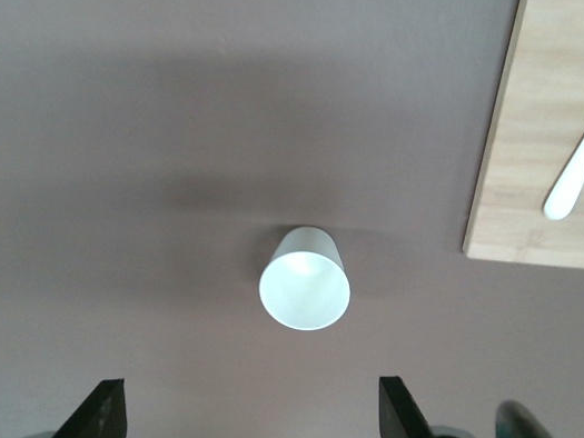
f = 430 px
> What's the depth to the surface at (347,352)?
About 18.7 in.
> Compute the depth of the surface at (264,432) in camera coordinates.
I'd estimate 20.7 in.
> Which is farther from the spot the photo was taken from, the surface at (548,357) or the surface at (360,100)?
That's the surface at (548,357).
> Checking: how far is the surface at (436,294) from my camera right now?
Estimated at 17.3 in.
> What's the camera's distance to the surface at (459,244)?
16.5 in or so.
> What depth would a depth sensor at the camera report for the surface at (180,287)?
Close to 18.1 in.
